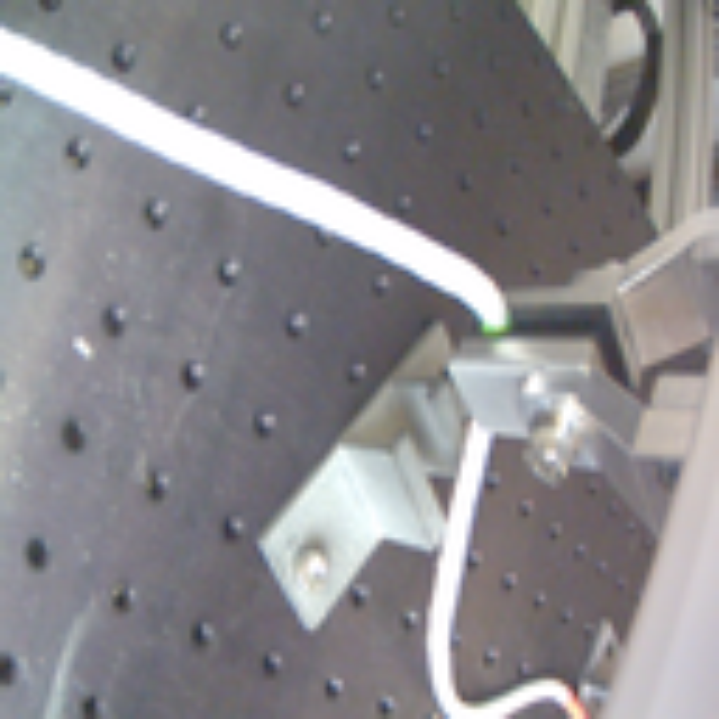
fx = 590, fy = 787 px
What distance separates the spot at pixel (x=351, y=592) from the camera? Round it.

18 centimetres

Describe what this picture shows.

A close-up view of a dark board full of holes, with metal brackets and a white cable near a gripper or fixture.

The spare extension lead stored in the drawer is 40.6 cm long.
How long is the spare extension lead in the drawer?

The spare extension lead is 40.6 cm long.

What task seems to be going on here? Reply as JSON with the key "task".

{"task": "handling or routing a white cable"}

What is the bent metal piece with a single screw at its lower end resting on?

The dark perforated board

